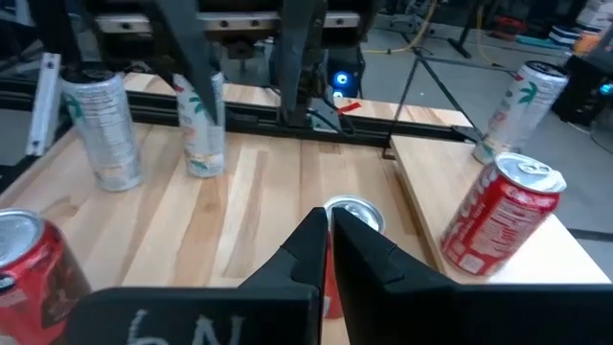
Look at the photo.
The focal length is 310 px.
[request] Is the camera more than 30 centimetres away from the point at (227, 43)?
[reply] no
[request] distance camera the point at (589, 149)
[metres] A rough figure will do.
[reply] Maybe 2.48 metres.
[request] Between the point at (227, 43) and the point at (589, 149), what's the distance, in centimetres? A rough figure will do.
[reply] Looks like 325 centimetres.
